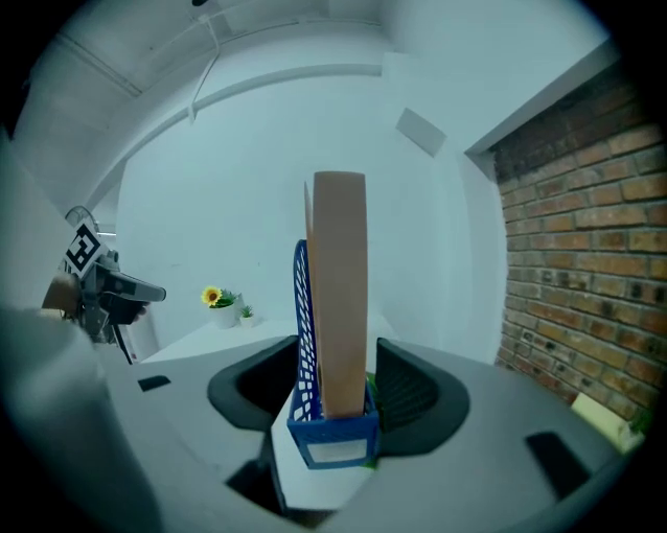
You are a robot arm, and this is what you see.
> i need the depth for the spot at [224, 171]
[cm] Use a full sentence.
As far as I can tell, the spot at [224, 171] is 61.5 centimeters from the camera.
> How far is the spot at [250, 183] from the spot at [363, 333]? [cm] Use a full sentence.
The Euclidean distance from the spot at [250, 183] to the spot at [363, 333] measures 78.3 centimeters.
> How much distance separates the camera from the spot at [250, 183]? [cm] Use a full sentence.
The camera's distance to the spot at [250, 183] comes out to 61.7 centimeters.
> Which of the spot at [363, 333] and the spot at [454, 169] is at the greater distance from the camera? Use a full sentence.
In terms of distance to the camera, between the spot at [363, 333] and the spot at [454, 169] the larger belongs to the spot at [454, 169].
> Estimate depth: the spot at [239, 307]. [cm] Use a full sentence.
The distance from the camera to the spot at [239, 307] is 62.6 centimeters.
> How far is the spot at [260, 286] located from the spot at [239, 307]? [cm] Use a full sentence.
Between the spot at [260, 286] and the spot at [239, 307], the distance is 13.7 centimeters.
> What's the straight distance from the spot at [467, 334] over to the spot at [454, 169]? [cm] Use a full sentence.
The vector from the spot at [467, 334] to the spot at [454, 169] has a length of 65.6 centimeters.
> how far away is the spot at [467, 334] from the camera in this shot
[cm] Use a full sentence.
Seen from the camera, the spot at [467, 334] lies at a depth of 48.4 centimeters.
